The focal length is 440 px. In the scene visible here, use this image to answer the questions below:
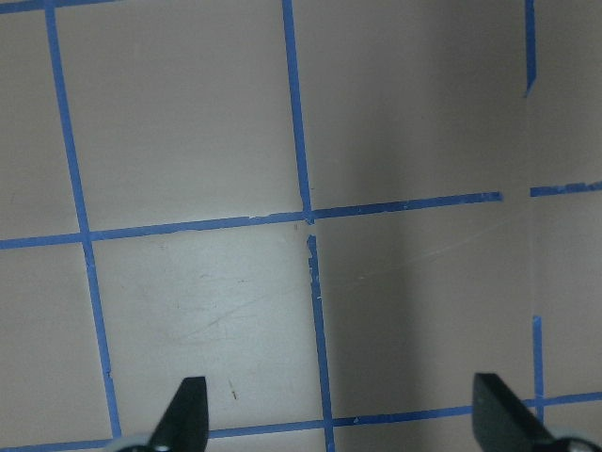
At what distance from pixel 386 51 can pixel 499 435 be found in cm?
39.8

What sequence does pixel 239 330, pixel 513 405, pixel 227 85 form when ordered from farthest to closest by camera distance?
pixel 239 330
pixel 227 85
pixel 513 405

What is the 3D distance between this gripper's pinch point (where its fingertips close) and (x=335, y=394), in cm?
35.6

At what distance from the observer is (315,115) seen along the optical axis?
1.480ft

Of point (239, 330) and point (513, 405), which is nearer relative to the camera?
point (513, 405)

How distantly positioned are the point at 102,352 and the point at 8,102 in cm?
28.2

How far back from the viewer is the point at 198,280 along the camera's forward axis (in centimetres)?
47.4

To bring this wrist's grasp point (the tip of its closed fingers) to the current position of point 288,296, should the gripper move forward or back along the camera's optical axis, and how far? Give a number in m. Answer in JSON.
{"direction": "forward", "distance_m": 0.316}

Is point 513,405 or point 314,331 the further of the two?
point 314,331

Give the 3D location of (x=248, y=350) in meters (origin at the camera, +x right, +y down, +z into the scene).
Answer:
(-0.061, 0.136, 0.484)

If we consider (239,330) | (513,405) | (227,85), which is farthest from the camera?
(239,330)

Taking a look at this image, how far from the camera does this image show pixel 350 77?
446mm

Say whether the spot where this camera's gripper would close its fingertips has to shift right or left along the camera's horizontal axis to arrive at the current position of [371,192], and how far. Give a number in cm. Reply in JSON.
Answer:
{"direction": "right", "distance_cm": 5.9}

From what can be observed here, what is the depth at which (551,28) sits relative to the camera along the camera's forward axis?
0.439m

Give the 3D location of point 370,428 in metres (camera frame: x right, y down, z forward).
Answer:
(0.076, 0.229, 0.496)

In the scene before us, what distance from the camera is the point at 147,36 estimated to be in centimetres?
44.1

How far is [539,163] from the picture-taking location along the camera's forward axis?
0.456 meters

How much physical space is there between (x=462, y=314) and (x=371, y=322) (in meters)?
0.100

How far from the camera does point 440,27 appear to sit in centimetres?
44.0

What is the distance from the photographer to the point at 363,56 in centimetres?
44.3

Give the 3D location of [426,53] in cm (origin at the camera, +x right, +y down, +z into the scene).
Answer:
(12.5, -17.7, 44.3)

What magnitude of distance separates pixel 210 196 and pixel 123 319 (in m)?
0.167

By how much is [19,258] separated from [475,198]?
0.493m

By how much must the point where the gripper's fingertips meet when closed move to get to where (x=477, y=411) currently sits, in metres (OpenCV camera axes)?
(0.044, 0.002, -0.019)

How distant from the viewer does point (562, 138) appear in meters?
0.453

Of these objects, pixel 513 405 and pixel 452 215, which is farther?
pixel 452 215

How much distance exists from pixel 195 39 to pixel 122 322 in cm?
31.1
